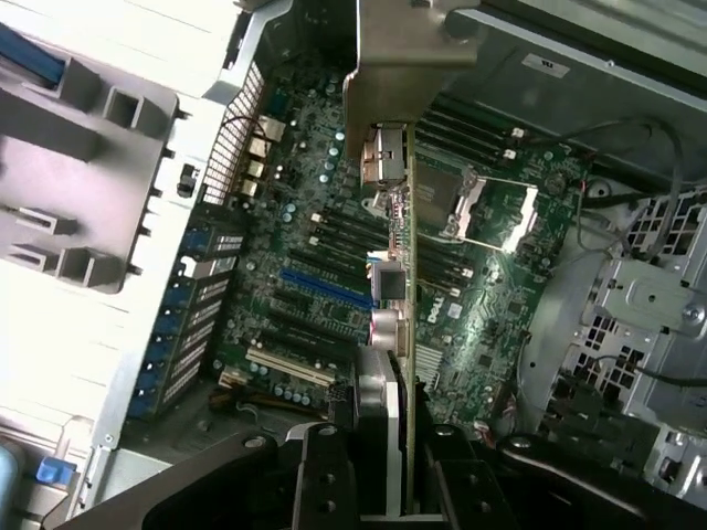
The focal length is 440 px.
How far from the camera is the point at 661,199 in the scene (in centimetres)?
39.9

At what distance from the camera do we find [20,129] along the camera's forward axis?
320 mm

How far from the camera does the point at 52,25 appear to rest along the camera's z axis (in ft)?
1.345

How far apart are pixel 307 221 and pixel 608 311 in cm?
26.5

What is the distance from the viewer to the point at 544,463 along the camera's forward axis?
9.3 centimetres

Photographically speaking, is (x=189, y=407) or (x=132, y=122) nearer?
(x=189, y=407)

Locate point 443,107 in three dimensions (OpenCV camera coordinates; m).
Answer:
(0.085, -0.151, 0.402)

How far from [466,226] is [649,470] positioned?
0.252 metres

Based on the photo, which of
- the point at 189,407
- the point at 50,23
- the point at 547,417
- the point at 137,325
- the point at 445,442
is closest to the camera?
the point at 445,442

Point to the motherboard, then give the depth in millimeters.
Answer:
(287,244), 410 millimeters

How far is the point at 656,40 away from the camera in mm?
267

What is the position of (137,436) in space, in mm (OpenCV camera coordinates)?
(-144, 111, 289)

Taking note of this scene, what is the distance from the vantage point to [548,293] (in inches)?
16.84

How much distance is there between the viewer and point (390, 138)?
0.115 m

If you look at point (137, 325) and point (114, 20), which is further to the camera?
point (114, 20)

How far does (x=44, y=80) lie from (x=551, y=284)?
492mm

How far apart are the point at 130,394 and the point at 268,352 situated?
154 mm

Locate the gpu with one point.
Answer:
[403,287]

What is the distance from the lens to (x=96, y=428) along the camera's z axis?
267mm
